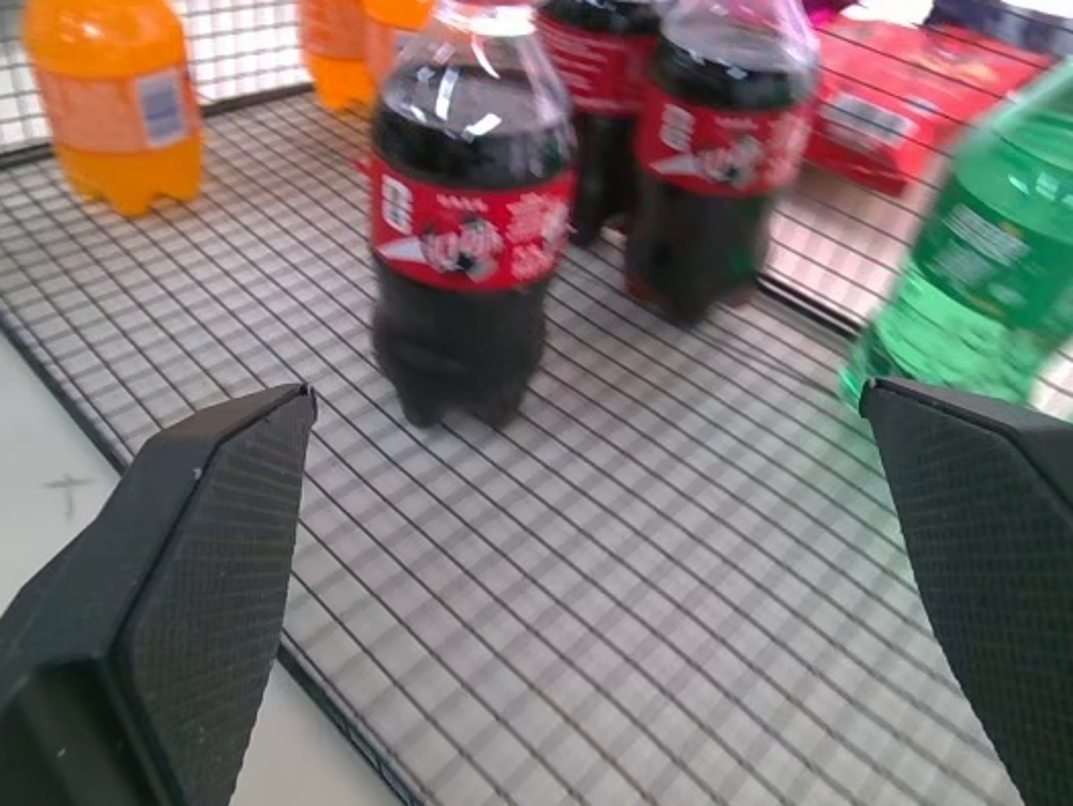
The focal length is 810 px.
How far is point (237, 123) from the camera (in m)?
0.46
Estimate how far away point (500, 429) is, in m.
0.30
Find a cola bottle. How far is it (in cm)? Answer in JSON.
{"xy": [476, 182], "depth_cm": 22.7}
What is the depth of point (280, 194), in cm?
40.9
